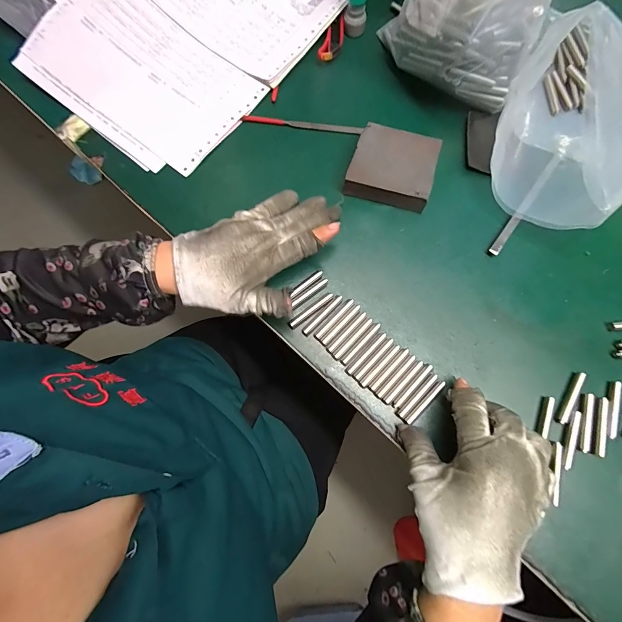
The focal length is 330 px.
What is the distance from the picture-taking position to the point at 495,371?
291mm

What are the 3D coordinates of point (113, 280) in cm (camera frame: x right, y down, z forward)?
(-15.3, -2.4, 25.4)

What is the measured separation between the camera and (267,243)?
28.5 centimetres

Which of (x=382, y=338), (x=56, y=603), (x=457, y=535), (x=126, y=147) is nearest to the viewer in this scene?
(x=56, y=603)

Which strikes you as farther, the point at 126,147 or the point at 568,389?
the point at 126,147

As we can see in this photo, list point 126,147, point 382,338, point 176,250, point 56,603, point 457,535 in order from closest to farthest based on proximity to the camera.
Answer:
1. point 56,603
2. point 457,535
3. point 176,250
4. point 382,338
5. point 126,147

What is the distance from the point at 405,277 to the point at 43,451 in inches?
11.32

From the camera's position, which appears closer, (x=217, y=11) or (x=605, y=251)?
(x=605, y=251)

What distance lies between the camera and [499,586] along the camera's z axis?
190mm

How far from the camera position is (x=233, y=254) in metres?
0.273

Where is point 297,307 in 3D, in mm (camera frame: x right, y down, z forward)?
(-13, -3, 301)

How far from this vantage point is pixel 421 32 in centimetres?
30.4

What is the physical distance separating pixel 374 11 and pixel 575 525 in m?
0.559

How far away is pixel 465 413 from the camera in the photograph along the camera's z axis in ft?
0.794

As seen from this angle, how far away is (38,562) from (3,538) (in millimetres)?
19

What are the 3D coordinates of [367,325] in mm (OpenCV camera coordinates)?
(52, 14, 296)

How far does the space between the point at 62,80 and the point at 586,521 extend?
0.668 metres

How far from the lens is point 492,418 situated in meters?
0.245

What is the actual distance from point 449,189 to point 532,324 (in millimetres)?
155

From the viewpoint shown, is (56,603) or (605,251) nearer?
(56,603)

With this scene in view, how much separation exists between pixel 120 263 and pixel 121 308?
1.58 inches

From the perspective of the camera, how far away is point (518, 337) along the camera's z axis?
29.6cm

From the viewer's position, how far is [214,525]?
0.731 feet
